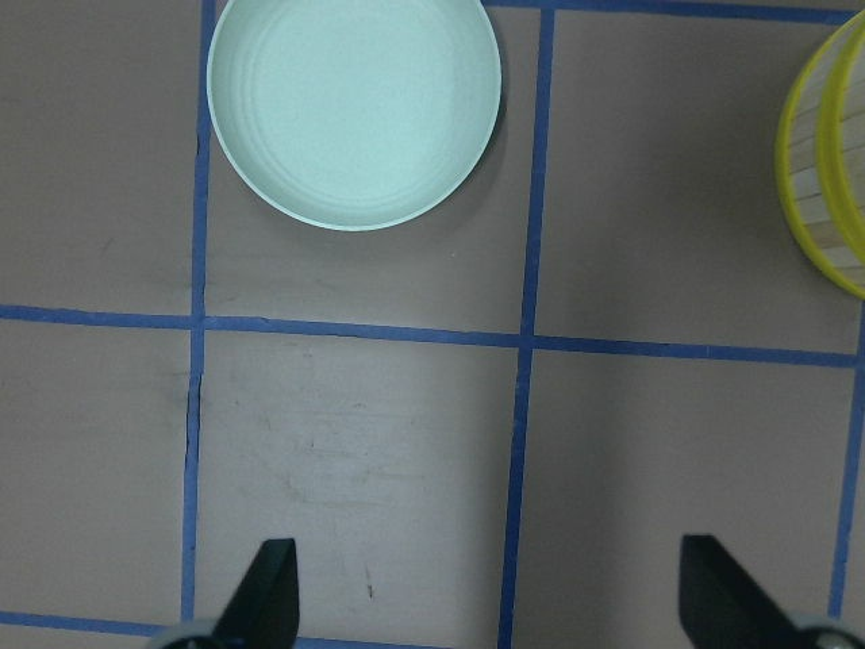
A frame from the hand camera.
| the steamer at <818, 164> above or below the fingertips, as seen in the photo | Above. |
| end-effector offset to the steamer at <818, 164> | Right by 22.5cm, up by 13.4cm, forward by 24.2cm. |
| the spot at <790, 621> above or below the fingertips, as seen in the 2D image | Below. |
